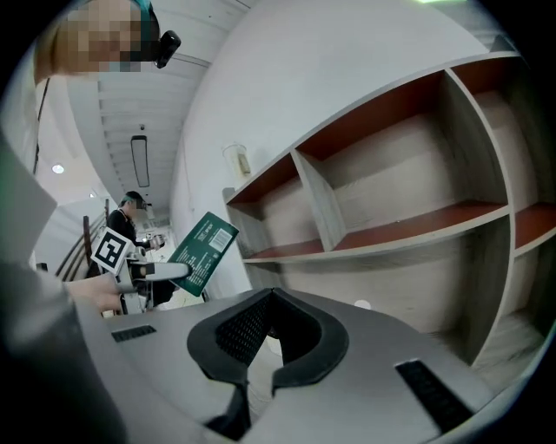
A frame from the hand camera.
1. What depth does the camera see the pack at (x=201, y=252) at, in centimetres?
Estimated at 23.0 centimetres.
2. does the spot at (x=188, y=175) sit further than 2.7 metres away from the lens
no
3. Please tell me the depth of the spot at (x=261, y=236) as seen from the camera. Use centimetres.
50.9 centimetres.
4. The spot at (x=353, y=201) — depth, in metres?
About 0.287 metres from the camera.
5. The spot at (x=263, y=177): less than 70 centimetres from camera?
yes
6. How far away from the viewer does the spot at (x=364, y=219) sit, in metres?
I'd say 0.275 metres.
